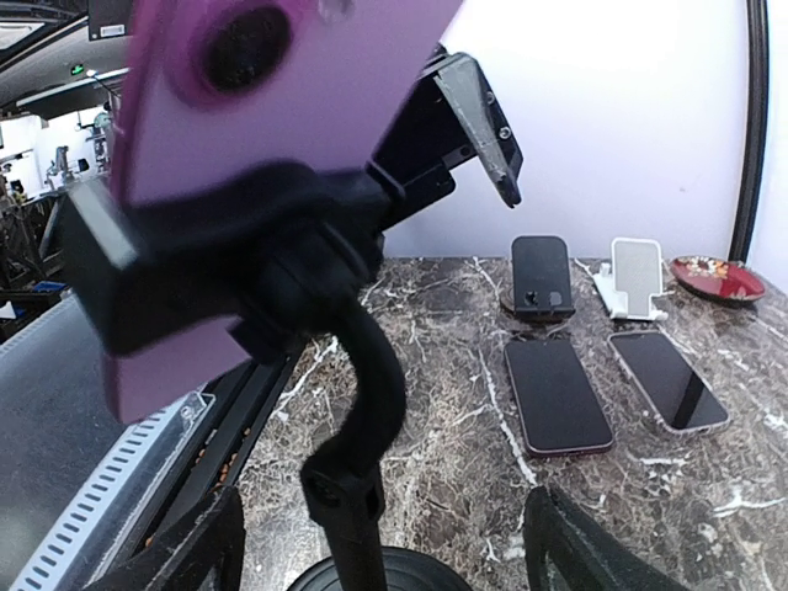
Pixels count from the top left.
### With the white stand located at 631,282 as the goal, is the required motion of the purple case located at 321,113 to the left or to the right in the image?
right

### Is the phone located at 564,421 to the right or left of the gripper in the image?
right

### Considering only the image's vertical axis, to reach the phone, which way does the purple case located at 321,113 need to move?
down

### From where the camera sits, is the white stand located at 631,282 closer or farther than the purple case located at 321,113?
farther

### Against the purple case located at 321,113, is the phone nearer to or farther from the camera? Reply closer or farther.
farther

